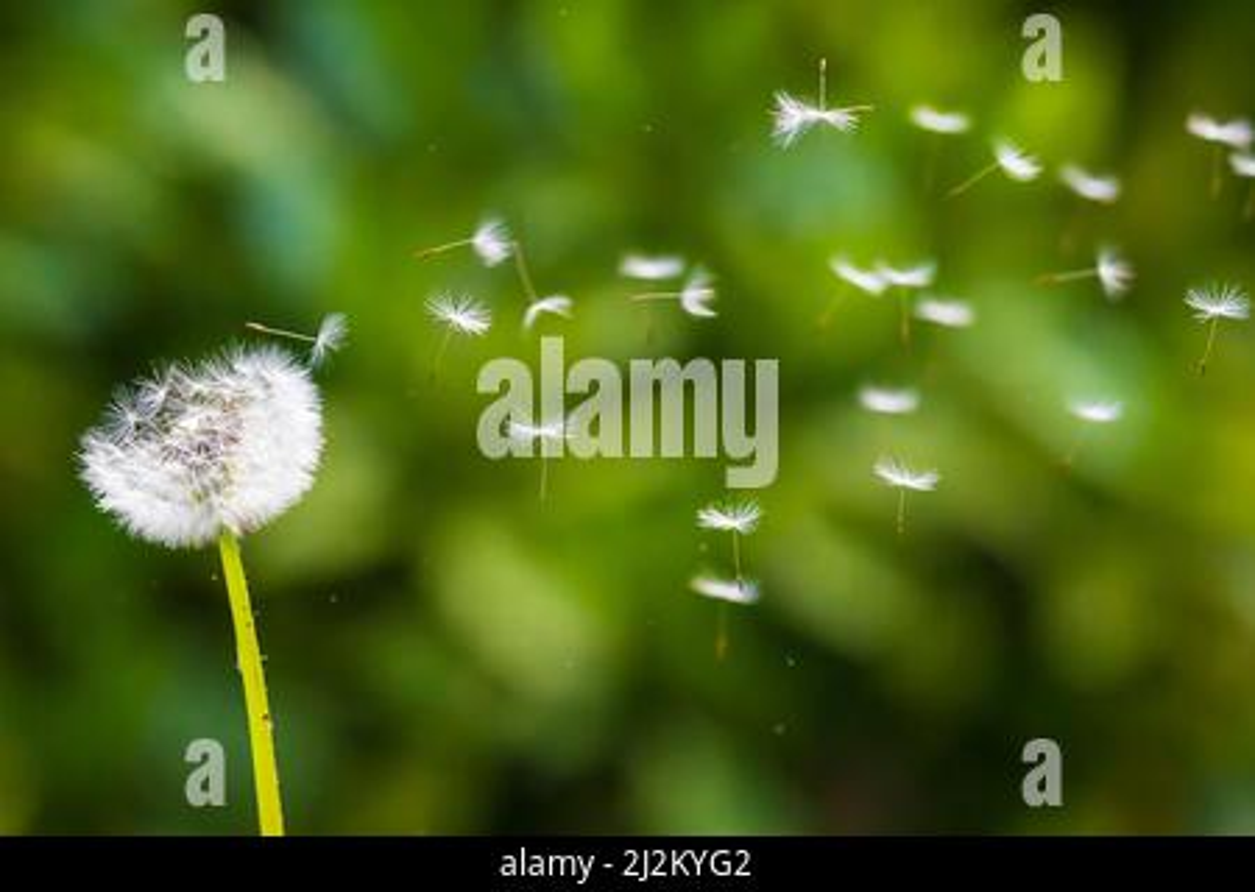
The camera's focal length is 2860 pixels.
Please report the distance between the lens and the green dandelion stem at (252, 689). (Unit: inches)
roughly 20.4 inches

